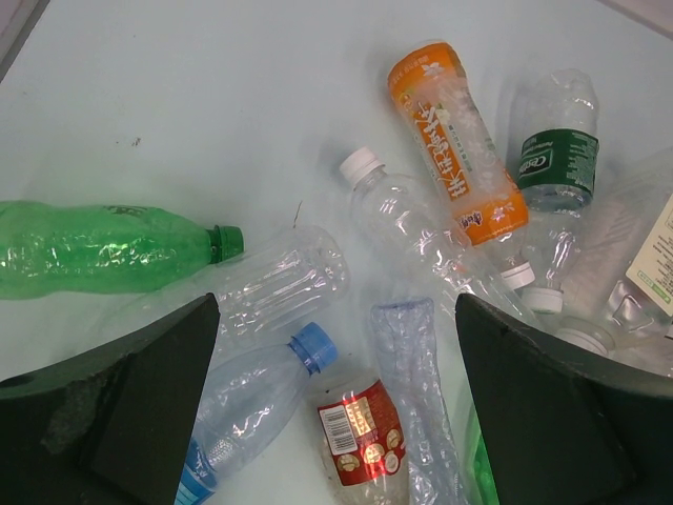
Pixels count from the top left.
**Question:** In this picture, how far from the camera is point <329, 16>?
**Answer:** Approximately 0.390 m

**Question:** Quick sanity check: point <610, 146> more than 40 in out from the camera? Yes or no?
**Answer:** No

